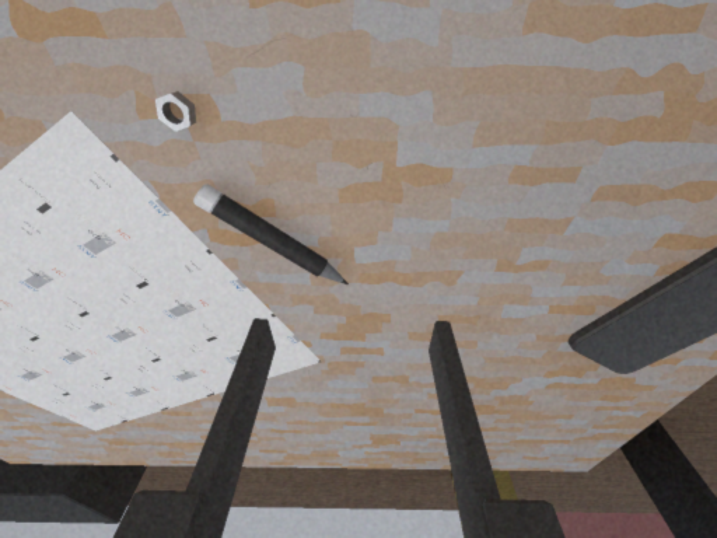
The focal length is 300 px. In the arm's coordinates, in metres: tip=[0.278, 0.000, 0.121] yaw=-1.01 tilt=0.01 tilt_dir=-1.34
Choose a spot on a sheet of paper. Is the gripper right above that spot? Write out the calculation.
Sheet of paper: pixel (112, 290)
Spot straight below the gripper: (354, 248)
Gap right in the picture ~ -0.162 m
Gap up in the picture ~ -0.035 m
Picture right, in the arm's axes = (cos(yaw), sin(yaw)) = (cos(-1.01), sin(-1.01)) = (0.532, -0.847)
Picture up, in the arm's axes = (-sin(yaw), cos(yaw)) = (0.847, 0.532)
Move = gap right * picture right + gap up * picture up = -0.162 * (0.532, -0.847) + (-0.035) * (0.847, 0.532) = (-0.116, 0.119) m
New position = tip + move = (0.278, 0.000) + (-0.116, 0.119) = (0.162, 0.119) m
Distance to move = sqrt((-0.116)**2 + 0.119**2) = 0.166 m
Lined up (within 0.02 m)? 0.166 >= 0.02, so no
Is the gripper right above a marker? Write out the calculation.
Marker: pixel (265, 233)
Spot straight below the gripper: (354, 248)
Gap right in the picture ~ -0.047 m
Gap up in the picture ~ 0.017 m
Picture right, in the arm's axes = (cos(yaw), sin(yaw)) = (cos(-1.01), sin(-1.01)) = (0.532, -0.847)
Picture up, in the arm's axes = (-sin(yaw), cos(yaw)) = (0.847, 0.532)
Move = gap right * picture right + gap up * picture up = -0.047 * (0.532, -0.847) + 0.017 * (0.847, 0.532) = (-0.011, 0.049) m
New position = tip + move = (0.278, 0.000) + (-0.011, 0.049) = (0.267, 0.049) m
Distance to move = sqrt((-0.011)**2 + 0.049**2) = 0.050 m
Lined up (within 0.02 m)? 0.050 >= 0.02, so no
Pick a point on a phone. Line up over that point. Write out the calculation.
Phone: pixel (654, 320)
Spot straight below the gripper: (354, 248)
Gap right in the picture ~ 0.200 m
Gap up in the picture ~ -0.050 m
Picture right, in the arm's axes = (cos(yaw), sin(yaw)) = (cos(-1.01), sin(-1.01)) = (0.532, -0.847)
Picture up, in the arm's axes = (-sin(yaw), cos(yaw)) = (0.847, 0.532)
Move = gap right * picture right + gap up * picture up = 0.200 * (0.532, -0.847) + (-0.050) * (0.847, 0.532) = (0.064, -0.196) m
New position = tip + move = (0.278, 0.000) + (0.064, -0.196) = (0.342, -0.196) m
Distance to move = sqrt(0.064**2 + (-0.196)**2) = 0.206 m
Lined up before the move (within 0.02 m)? 0.206 >= 0.02, so no
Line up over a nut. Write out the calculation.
Nut: pixel (170, 116)
Spot straight below the gripper: (354, 248)
Gap right in the picture ~ -0.079 m
Gap up in the picture ~ 0.071 m
Picture right, in the arm's axes = (cos(yaw), sin(yaw)) = (cos(-1.01), sin(-1.01)) = (0.532, -0.847)
Picture up, in the arm's axes = (-sin(yaw), cos(yaw)) = (0.847, 0.532)
Move = gap right * picture right + gap up * picture up = -0.079 * (0.532, -0.847) + 0.071 * (0.847, 0.532) = (0.018, 0.105) m
New position = tip + move = (0.278, 0.000) + (0.018, 0.105) = (0.296, 0.105) m
Distance to move = sqrt(0.018**2 + 0.105**2) = 0.107 m
Lined up before the move (within 0.02 m)? 0.107 >= 0.02, so no
